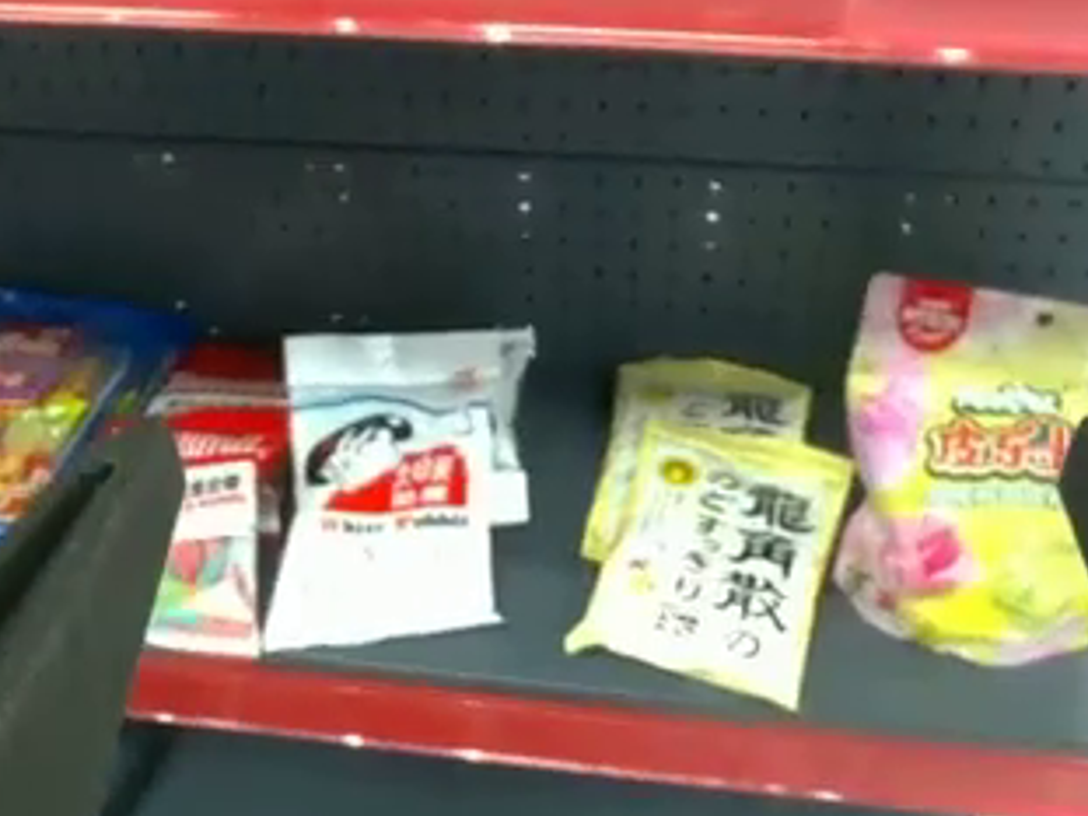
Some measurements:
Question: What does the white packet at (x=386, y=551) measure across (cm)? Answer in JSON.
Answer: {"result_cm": 11.7}

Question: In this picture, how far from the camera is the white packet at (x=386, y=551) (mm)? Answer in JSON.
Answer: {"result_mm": 697}

